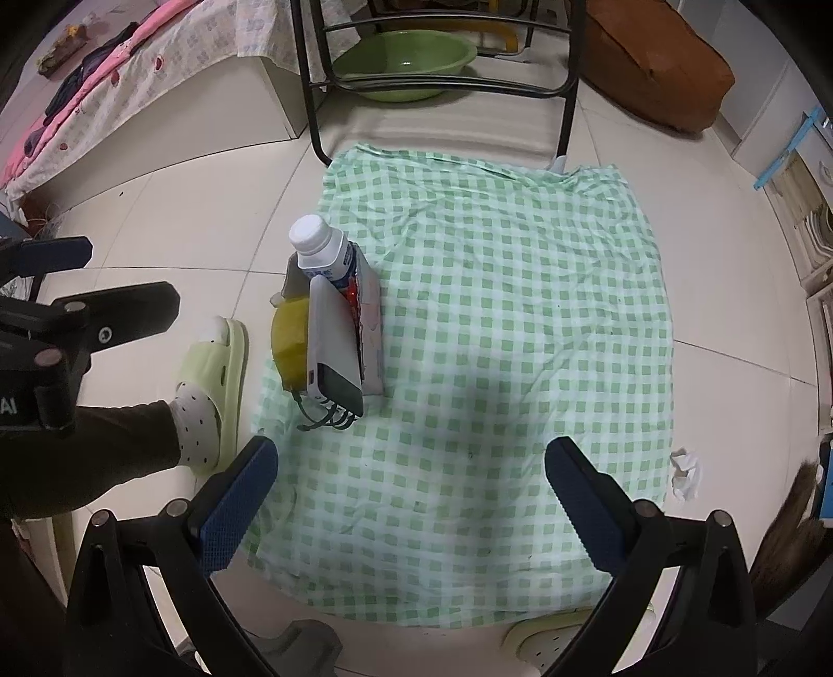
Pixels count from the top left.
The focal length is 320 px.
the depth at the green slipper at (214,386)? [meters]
Approx. 0.375 m
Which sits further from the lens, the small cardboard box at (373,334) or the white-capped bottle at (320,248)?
The small cardboard box
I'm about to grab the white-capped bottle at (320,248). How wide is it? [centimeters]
Approx. 5.7 cm
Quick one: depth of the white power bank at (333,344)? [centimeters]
Approx. 28.6 cm
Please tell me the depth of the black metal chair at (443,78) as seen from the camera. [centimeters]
Approx. 34.0 cm
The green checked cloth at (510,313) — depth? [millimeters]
Approx. 417 mm
